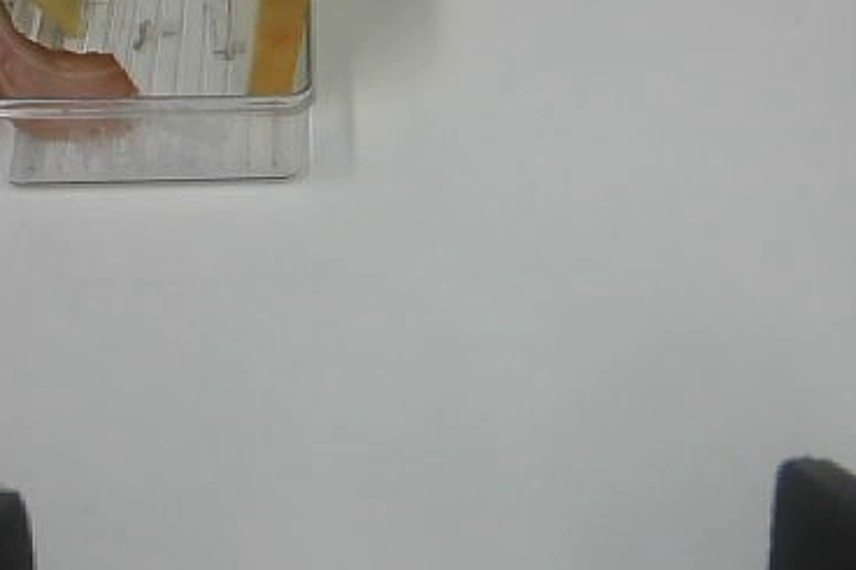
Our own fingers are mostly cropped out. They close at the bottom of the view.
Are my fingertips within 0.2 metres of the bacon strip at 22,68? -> No.
